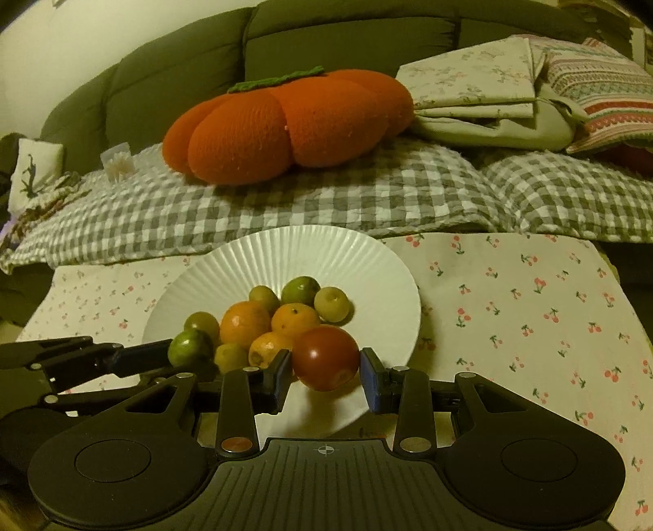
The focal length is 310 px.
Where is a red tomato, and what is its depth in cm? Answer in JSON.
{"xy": [325, 353], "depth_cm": 13.2}
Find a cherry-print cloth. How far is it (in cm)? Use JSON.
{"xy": [534, 314], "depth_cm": 20.9}
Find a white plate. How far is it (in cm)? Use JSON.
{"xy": [345, 259], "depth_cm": 25.5}
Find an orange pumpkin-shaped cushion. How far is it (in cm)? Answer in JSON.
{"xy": [323, 120], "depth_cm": 28.2}
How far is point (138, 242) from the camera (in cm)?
35.5
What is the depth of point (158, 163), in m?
0.541
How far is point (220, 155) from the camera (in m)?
0.292
